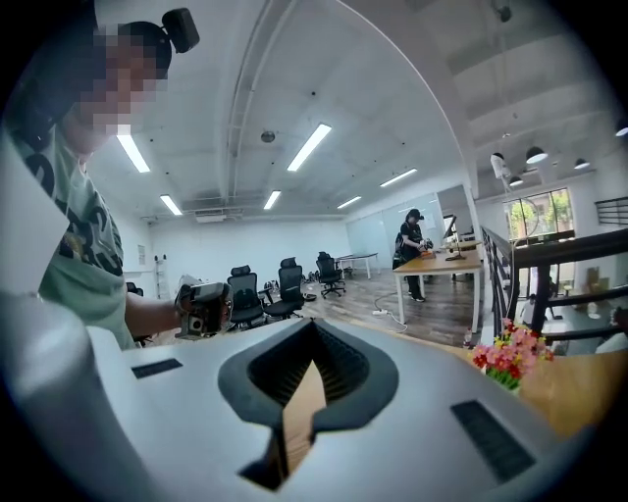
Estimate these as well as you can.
[request] What is the depth value of pixel (235, 257)?
[a] 2.53 metres
[b] 5.05 metres
[c] 1.27 metres
[reply] b
[request] Where along the depth axis is pixel (234, 203), counting from the camera?
[a] 14.81 metres
[b] 25.95 metres
[c] 8.45 metres
[d] 4.82 metres
[reply] d
[request] Now find how far pixel (235, 257) is from pixel (400, 319).
[a] 1.93 metres
[b] 3.19 metres
[c] 5.26 metres
[reply] c
[request] Depth of pixel (221, 138) from the viewer?
[a] 2.02 metres
[b] 0.92 metres
[reply] a
[request] How far does the camera sit from pixel (312, 161)?
[a] 3.91 metres
[b] 8.39 metres
[c] 18.01 metres
[d] 38.66 metres
[reply] a
[request] Please report the distance between the lens and pixel (282, 159).
[a] 31.17 metres
[b] 3.52 metres
[c] 15.07 metres
[d] 7.28 metres
[reply] b
[request] Is pixel (400, 319) out past 3.7 metres from the camera?
[a] Yes
[b] No
[reply] b
[request] What is the distance between the camera and pixel (208, 161)?
[a] 4.14 metres
[b] 2.62 metres
[reply] b
